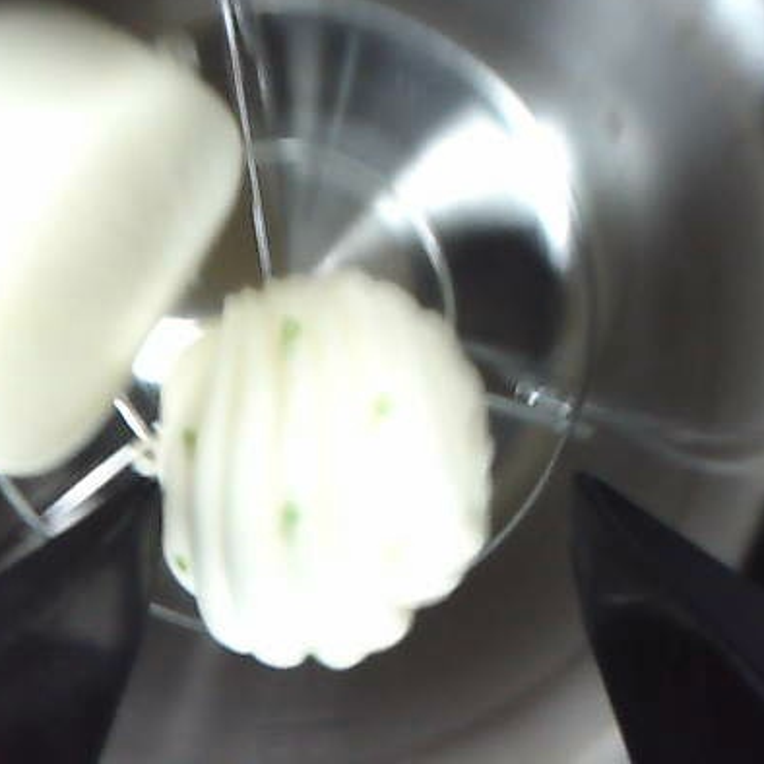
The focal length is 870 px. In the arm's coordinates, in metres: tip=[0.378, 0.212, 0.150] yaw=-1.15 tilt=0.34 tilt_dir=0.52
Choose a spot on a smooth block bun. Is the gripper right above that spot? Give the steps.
Smooth block bun: at (2, 233)
Where the gripper would land: (371, 505)
Error right in the picture ≈ -0.045 m
Error up in the picture ≈ 0.037 m
Picture right, in the arm's axes = (cos(yaw), sin(yaw)) = (cos(-1.15), sin(-1.15)) = (0.408, -0.913)
Picture up, in the arm's axes = (-sin(yaw), cos(yaw)) = (0.913, 0.408)
Move = error right × picture right + error up × picture up = -0.045 × (0.408, -0.913) + 0.037 × (0.913, 0.408) = (0.015, 0.056) m
New position = tip + move = (0.378, 0.212) + (0.015, 0.056) = (0.393, 0.268) m
Distance to move = √(0.015² + 0.056²) = 0.058 m
Lined up (within 0.02 m)? 0.058 ≥ 0.02, so no
